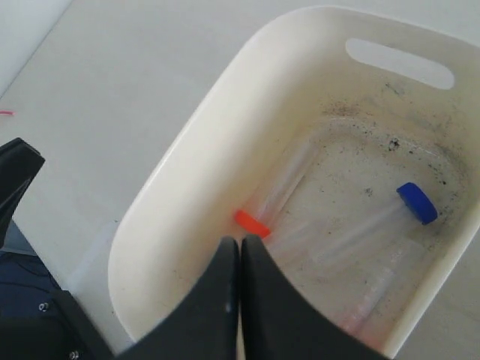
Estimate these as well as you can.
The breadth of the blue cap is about 0.7 inches.
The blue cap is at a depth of 12.1 inches.
